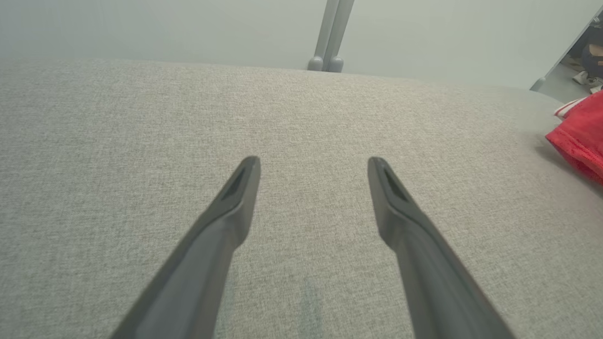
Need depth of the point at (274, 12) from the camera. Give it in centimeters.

57.2 cm

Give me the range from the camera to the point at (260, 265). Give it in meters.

0.166 m

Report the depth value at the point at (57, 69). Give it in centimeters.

26.4 cm

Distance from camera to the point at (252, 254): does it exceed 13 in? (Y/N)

N

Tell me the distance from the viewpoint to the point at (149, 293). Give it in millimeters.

61 mm

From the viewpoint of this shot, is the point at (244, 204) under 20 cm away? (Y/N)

Y

